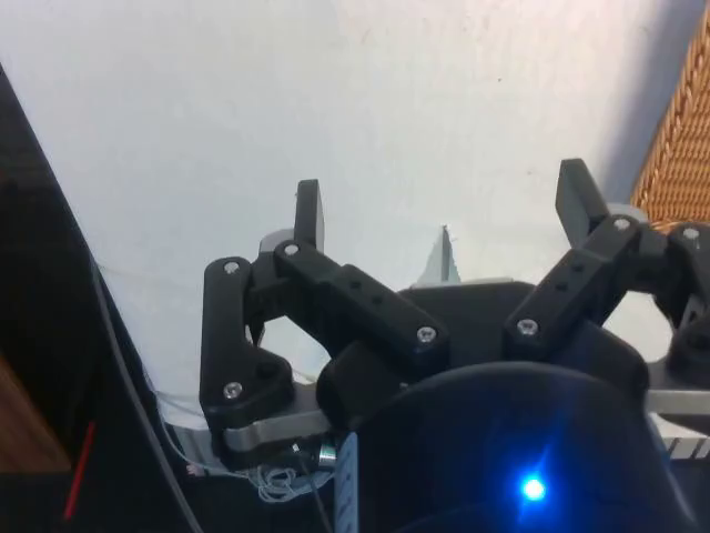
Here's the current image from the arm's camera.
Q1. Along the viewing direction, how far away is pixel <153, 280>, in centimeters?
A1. It's 76.1 centimeters away.

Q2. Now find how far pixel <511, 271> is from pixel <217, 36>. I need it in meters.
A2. Looks like 0.397 meters.

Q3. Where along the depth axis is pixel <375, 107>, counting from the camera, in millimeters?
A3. I'd say 603 millimeters.

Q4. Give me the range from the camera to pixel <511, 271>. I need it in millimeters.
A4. Looks like 753 millimeters.

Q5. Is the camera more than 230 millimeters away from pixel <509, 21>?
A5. Yes

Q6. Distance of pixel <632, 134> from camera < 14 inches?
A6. No

